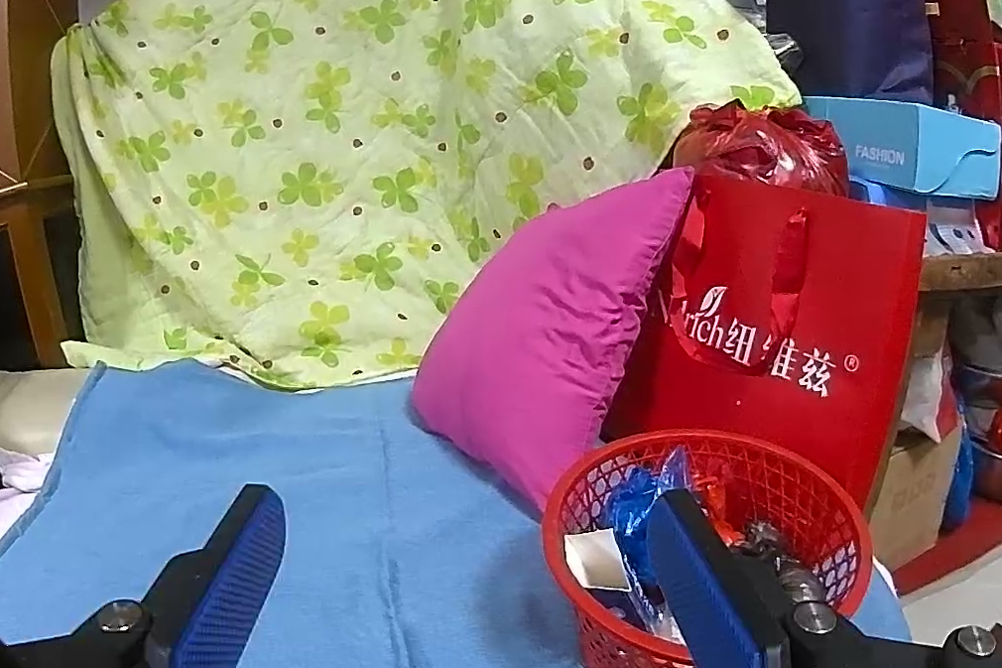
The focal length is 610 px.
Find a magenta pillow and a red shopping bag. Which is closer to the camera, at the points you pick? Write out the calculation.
Magenta pillow: at (519, 378), depth ≈ 63.8 cm
Red shopping bag: at (778, 329), depth ≈ 49.0 cm
Comparison: 49.0 < 63.8
Answer: red shopping bag
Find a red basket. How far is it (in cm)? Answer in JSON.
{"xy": [761, 480], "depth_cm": 46.5}
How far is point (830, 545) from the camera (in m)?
0.385
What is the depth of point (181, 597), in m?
0.088
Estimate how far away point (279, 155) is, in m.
1.206
